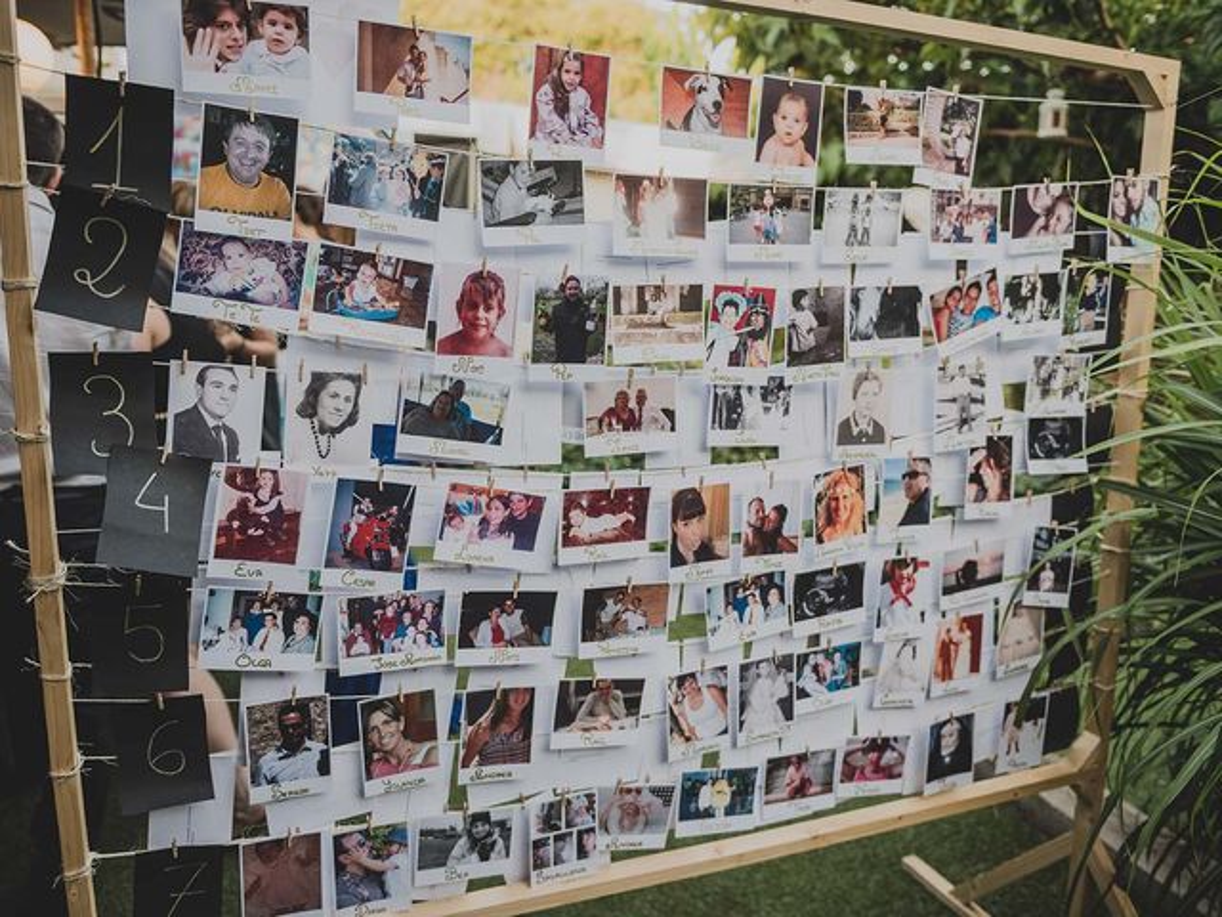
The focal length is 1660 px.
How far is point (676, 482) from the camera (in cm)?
161.2
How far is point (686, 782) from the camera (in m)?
1.696
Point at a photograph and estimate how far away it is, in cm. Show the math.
Pixel: (239, 279)
Opposite edges: (178, 268), (300, 291)
Size in pixels = sqrt((300 - 178)^2 + (291 - 268)^2) = 124 px
Actual size ≈ 10.5 cm
Depth = focal length * actual size / size in pixels = 1660 * 10.5 / 124 = 140.6 cm
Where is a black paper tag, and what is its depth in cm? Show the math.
Pixel: (153, 511)
Opposite edges: (149, 572), (157, 451)
Size in pixels = sqrt((157 - 149)^2 + (572 - 451)^2) = 121 px
Actual size ≈ 10.0 cm
Depth = focal length * actual size / size in pixels = 1660 * 10.0 / 121 = 137.2 cm
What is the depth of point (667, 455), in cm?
161.8
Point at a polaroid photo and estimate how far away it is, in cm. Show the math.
Pixel: (247, 174)
Opposite edges: (245, 111), (247, 237)
Size in pixels = sqrt((247 - 245)^2 + (237 - 111)^2) = 126 px
Actual size ≈ 10.6 cm
Depth = focal length * actual size / size in pixels = 1660 * 10.6 / 126 = 139.7 cm
